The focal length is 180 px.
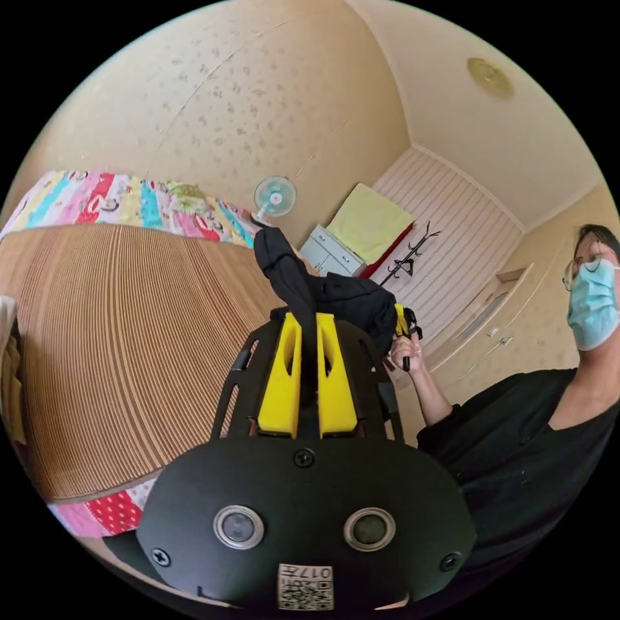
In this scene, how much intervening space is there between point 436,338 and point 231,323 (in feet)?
8.326

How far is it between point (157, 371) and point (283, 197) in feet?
4.947

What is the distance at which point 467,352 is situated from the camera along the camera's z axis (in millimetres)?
1173

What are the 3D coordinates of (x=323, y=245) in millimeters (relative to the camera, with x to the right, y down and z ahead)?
(142, -916, 2267)

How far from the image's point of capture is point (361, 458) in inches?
1.77

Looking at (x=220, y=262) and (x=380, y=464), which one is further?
(x=220, y=262)

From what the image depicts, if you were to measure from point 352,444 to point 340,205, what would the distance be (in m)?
2.778

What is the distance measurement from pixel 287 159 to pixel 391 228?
1.449 metres

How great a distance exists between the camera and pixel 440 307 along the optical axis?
2088mm

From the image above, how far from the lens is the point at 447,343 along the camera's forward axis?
1.845m

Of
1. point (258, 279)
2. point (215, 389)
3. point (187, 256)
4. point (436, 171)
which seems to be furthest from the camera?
point (436, 171)

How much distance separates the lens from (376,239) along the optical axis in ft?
6.919

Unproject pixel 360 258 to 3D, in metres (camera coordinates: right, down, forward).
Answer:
(0.574, -0.700, 2.113)

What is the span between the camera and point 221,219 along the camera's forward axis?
101.7 centimetres

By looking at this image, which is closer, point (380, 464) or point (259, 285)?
point (380, 464)

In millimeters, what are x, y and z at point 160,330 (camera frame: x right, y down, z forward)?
(-371, 38, 350)

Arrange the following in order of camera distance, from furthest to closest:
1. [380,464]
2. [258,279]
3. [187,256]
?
[258,279] > [187,256] > [380,464]

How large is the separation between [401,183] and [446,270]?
1455 mm

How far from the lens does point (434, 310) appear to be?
2.133 m

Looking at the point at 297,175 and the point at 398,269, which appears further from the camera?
the point at 398,269

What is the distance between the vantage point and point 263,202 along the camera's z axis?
1328mm

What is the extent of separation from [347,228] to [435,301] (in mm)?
1533

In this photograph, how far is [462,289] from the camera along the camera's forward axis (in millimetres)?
1918
